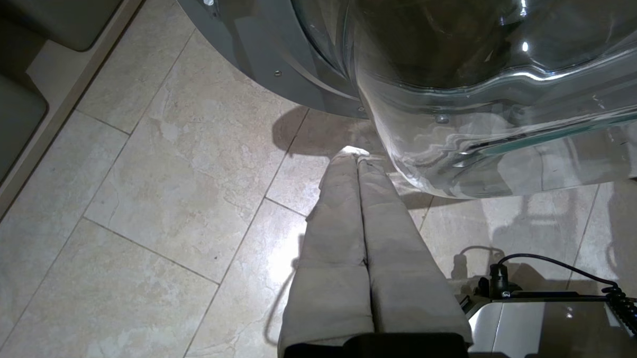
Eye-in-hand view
> How much distance separates the camera from the spot at (212,210)?
Options: 73.0 cm | 136.5 cm
73.0 cm
> Please determine whether the tiled floor at (171,164) is closer to the camera than the spot at (506,305).
Options: Yes | No
No
> What's the depth to the spot at (327,116)?
Options: 77.6 cm | 54.6 cm
77.6 cm
